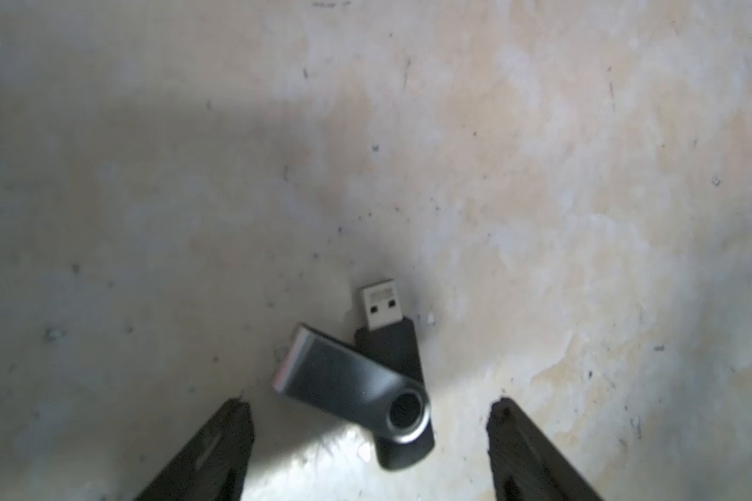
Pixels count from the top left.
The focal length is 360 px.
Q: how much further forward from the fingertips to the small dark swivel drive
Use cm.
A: 1.3 cm
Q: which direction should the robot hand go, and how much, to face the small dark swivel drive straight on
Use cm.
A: Right by 0.2 cm and up by 1.2 cm
